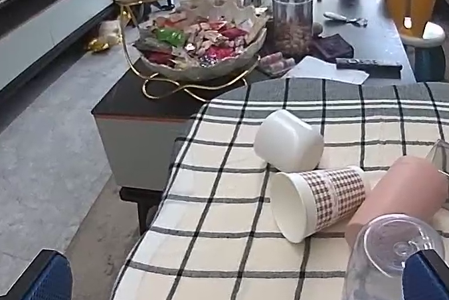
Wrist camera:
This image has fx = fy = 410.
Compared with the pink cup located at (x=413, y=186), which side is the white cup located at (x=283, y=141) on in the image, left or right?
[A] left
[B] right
A
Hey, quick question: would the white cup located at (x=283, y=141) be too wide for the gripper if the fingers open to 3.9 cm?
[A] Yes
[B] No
A
